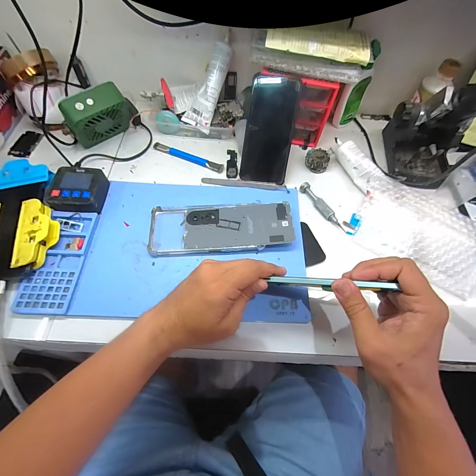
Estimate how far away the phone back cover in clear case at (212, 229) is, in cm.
39.7
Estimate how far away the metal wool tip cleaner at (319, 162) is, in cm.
47.9
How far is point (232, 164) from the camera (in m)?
0.48
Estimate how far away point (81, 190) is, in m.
0.39
